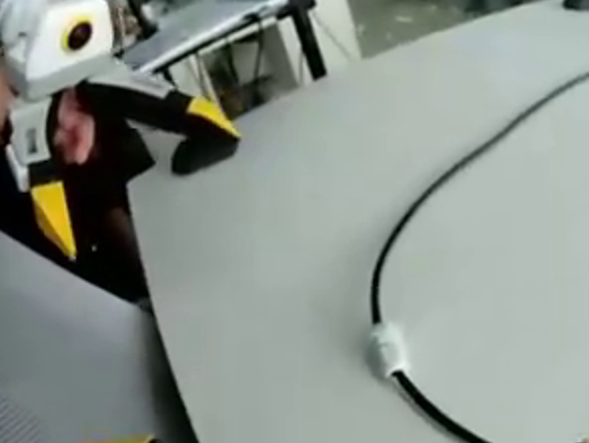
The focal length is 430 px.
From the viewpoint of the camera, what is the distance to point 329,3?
1.75 metres

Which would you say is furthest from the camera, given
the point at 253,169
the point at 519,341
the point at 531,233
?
the point at 253,169

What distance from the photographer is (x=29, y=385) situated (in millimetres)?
229

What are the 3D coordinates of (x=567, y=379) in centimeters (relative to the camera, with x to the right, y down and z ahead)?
(15.4, 9.1, 19.3)

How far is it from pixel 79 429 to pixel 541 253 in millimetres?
345

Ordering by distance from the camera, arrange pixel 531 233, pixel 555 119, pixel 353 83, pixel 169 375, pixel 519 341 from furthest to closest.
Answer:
pixel 353 83, pixel 555 119, pixel 169 375, pixel 531 233, pixel 519 341

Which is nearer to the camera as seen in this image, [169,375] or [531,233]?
[531,233]

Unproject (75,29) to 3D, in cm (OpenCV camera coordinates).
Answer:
(-15.2, -13.0, 23.9)

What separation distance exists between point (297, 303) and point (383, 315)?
0.07 meters

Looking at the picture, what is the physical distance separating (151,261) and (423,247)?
0.882 ft

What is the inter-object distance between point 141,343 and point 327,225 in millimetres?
194

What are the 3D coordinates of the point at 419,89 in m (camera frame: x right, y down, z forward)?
(0.164, -0.179, 0.532)

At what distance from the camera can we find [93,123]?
31.1 centimetres

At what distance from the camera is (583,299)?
22.6 cm

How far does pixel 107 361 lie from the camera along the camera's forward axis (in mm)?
303

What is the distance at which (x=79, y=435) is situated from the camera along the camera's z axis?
0.23 m

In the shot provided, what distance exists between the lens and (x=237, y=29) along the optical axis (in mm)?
568

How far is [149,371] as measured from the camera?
1.035 ft

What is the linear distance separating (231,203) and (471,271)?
0.26 metres

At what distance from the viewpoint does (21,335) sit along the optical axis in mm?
256

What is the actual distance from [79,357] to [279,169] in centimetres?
28.9

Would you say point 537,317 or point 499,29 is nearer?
point 537,317
